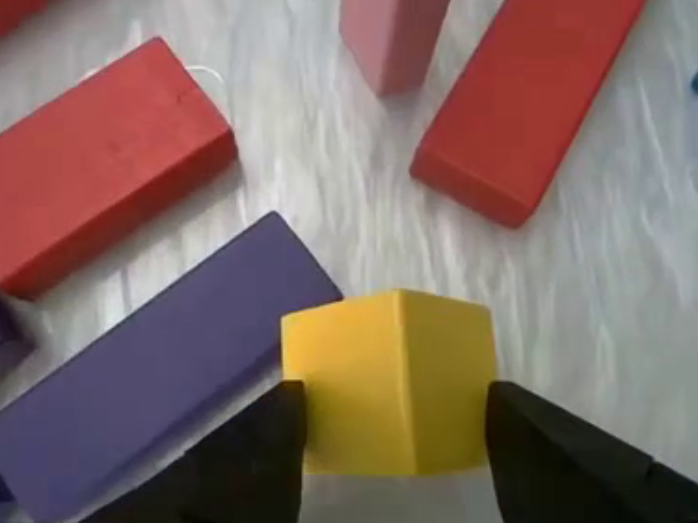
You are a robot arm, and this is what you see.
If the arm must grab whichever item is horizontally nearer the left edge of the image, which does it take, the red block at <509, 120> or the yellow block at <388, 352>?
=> the yellow block
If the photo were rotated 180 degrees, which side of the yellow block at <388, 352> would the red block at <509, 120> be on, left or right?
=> left
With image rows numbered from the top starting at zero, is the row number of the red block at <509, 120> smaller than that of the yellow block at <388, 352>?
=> yes
